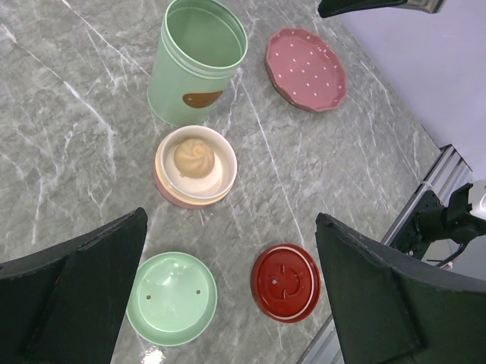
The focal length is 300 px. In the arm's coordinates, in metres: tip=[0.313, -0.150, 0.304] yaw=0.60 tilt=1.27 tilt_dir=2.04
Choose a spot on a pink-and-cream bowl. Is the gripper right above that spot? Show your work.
Pink-and-cream bowl: at (196, 189)
Where the gripper would land: (156, 264)
Gap right in the picture ≈ 0.045 m
Gap up in the picture ≈ 0.108 m
Picture right, in the arm's axes = (cos(yaw), sin(yaw)) = (cos(0.60), sin(0.60)) = (0.825, 0.565)
Picture up, in the arm's axes = (-sin(yaw), cos(yaw)) = (-0.565, 0.825)
Move = gap right × picture right + gap up × picture up = 0.045 × (0.825, 0.565) + 0.108 × (-0.565, 0.825) = (-0.024, 0.115) m
Target = tip + move = (0.313, -0.150) + (-0.024, 0.115) = (0.289, -0.035) m
Distance to move = √((-0.024)² + 0.115²) = 0.117 m
Lined up (within 0.02 m)? 0.117 ≥ 0.02, so no
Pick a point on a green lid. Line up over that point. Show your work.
Green lid: at (171, 298)
Where the gripper would land: (156, 264)
Gap right in the picture ≈ 0.026 m
Gap up in the picture ≈ -0.041 m
Picture right, in the arm's axes = (cos(yaw), sin(yaw)) = (cos(0.60), sin(0.60)) = (0.825, 0.565)
Picture up, in the arm's axes = (-sin(yaw), cos(yaw)) = (-0.565, 0.825)
Move = gap right × picture right + gap up × picture up = 0.026 × (0.825, 0.565) + (-0.041) × (-0.565, 0.825) = (0.045, -0.019) m
Target = tip + move = (0.313, -0.150) + (0.045, -0.019) = (0.358, -0.169) m
Distance to move = √(0.045² + (-0.019)²) = 0.049 m
Lined up to begin with (within 0.02 m)? 0.049 ≥ 0.02, so no
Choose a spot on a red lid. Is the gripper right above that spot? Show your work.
Red lid: at (285, 280)
Where the gripper would land: (156, 264)
Gap right in the picture ≈ 0.202 m
Gap up in the picture ≈ -0.015 m
Picture right, in the arm's axes = (cos(yaw), sin(yaw)) = (cos(0.60), sin(0.60)) = (0.825, 0.565)
Picture up, in the arm's axes = (-sin(yaw), cos(yaw)) = (-0.565, 0.825)
Move = gap right × picture right + gap up × picture up = 0.202 × (0.825, 0.565) + (-0.015) × (-0.565, 0.825) = (0.175, 0.102) m
Target = tip + move = (0.313, -0.150) + (0.175, 0.102) = (0.488, -0.048) m
Distance to move = √(0.175² + 0.102²) = 0.203 m
Lined up (within 0.02 m)? 0.203 ≥ 0.02, so no
